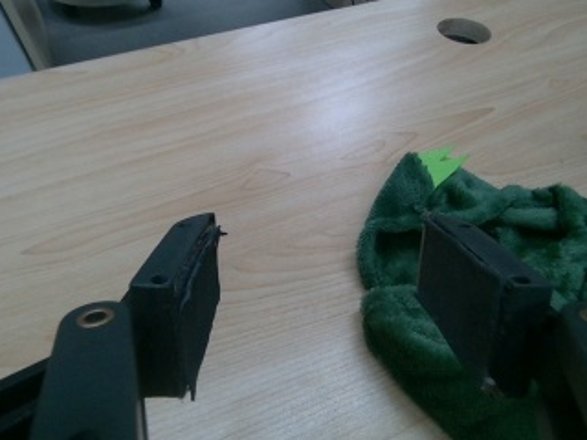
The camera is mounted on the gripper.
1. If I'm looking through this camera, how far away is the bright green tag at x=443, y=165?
approx. 22.3 centimetres
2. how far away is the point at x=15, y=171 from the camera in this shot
approx. 24.4 centimetres
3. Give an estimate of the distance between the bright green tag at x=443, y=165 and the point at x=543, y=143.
approx. 11.1 centimetres
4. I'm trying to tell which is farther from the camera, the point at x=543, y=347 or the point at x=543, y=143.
the point at x=543, y=143
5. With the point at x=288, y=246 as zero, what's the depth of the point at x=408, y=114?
approx. 7.7 centimetres
